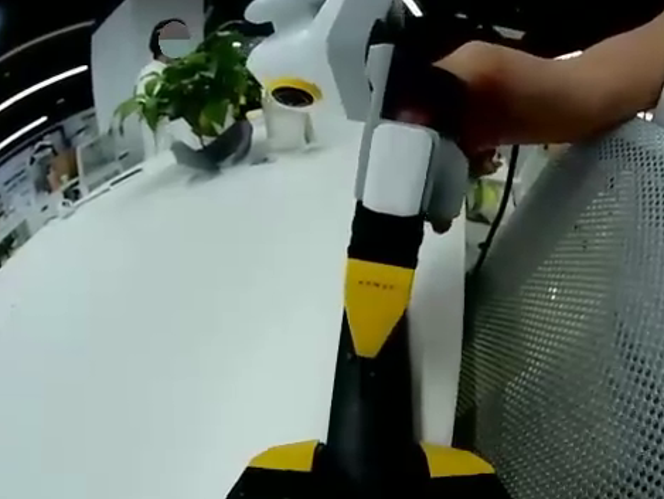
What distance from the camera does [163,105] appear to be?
1.692 feet

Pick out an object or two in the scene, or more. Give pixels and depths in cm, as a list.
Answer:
- white table (160, 326): 20.2 cm
- long black remote control (370, 418): 10.3 cm
- potted green plant (203, 85): 51.2 cm

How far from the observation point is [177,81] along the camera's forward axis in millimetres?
499

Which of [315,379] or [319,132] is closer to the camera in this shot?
[315,379]

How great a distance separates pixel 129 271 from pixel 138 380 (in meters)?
0.164

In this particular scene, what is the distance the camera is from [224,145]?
1.905 feet

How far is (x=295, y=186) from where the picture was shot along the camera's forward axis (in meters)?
0.418

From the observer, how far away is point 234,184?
1.514 ft

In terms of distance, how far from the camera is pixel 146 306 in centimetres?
22.4

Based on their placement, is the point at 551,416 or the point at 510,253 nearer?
the point at 551,416

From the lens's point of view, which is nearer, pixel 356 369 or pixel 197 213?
pixel 356 369

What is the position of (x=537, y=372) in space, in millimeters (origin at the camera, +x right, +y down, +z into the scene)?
(92, 53, 104)

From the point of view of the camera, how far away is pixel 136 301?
23.3 cm

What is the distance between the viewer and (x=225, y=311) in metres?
0.210

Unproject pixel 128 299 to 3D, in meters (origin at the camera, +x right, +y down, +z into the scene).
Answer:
(-0.197, 0.038, 0.236)

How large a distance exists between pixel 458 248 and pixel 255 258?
180mm

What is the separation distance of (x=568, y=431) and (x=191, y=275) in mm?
290

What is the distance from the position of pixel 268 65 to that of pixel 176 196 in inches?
16.08
